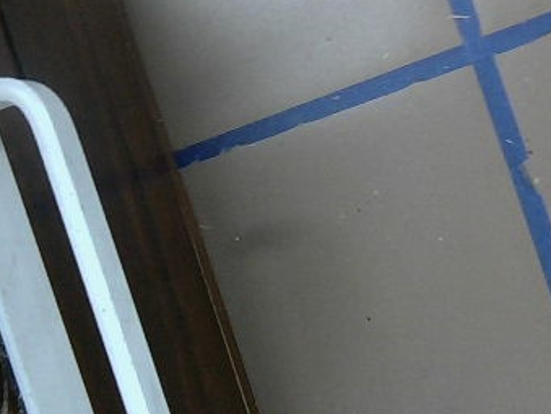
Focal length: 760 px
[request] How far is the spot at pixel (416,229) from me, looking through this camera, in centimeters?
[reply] 35.8 centimeters.
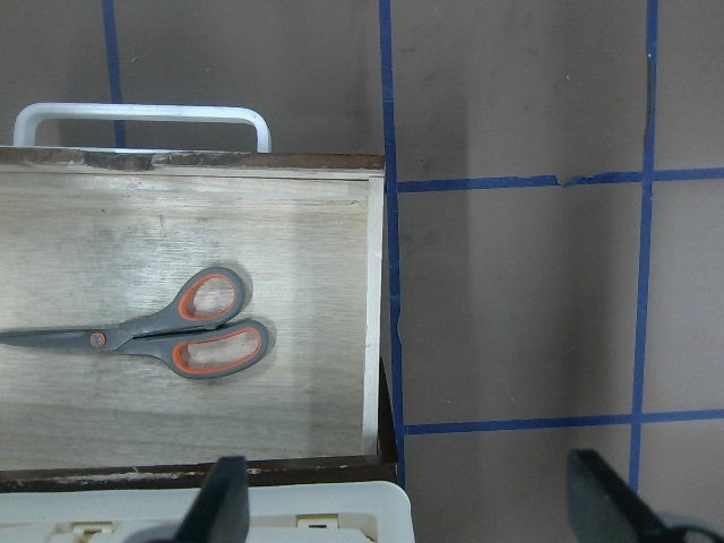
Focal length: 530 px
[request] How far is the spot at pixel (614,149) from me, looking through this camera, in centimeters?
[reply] 47.7 centimeters.
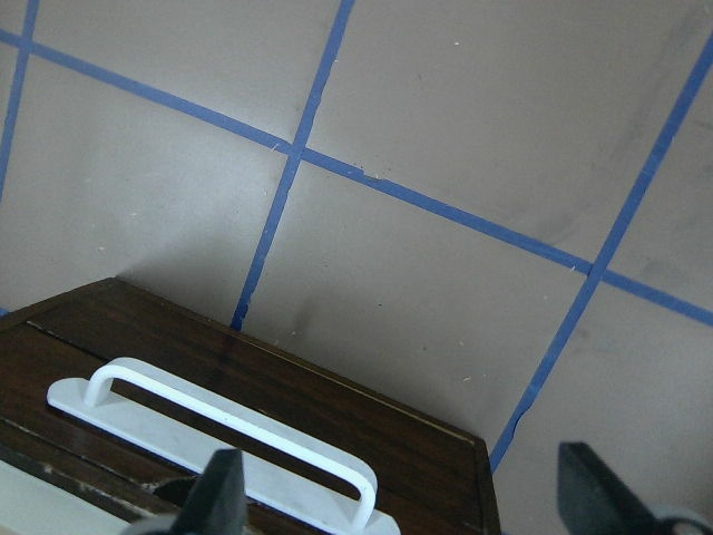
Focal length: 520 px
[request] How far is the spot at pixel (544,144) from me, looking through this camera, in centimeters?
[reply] 36.8 centimeters.
